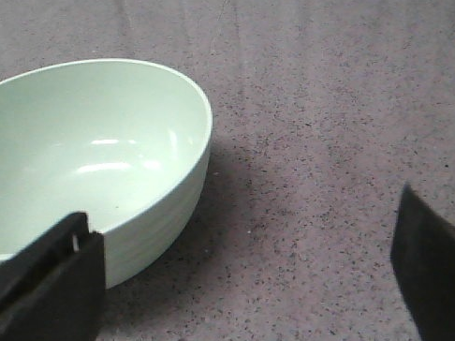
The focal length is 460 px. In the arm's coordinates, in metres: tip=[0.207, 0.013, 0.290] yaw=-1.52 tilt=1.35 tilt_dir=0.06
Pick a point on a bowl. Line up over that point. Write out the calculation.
Bowl: at (62, 155)
Where the gripper would land: below the picture
Offset right in the picture ≈ -0.164 m
Offset up in the picture ≈ 0.229 m
Picture right, in the arm's axes = (cos(yaw), sin(yaw)) = (cos(-1.52), sin(-1.52)) = (0.051, -0.999)
Picture up, in the arm's axes = (-sin(yaw), cos(yaw)) = (0.999, 0.051)
Move = offset right × picture right + offset up × picture up = -0.164 × (0.051, -0.999) + 0.229 × (0.999, 0.051) = (0.220, 0.176) m
New position = tip + move = (0.207, 0.013) + (0.220, 0.176) = (0.427, 0.189) m
Distance to move = √(0.220² + 0.176²) = 0.282 m
Lined up before the move (within 0.02 m)? 0.282 ≥ 0.02, so no
